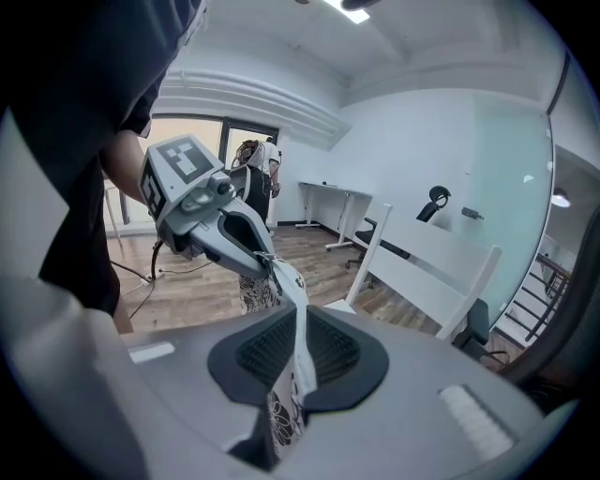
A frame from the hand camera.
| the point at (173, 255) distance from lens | 1287 mm |
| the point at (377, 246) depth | 469 mm |
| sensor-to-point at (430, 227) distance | 314 mm |
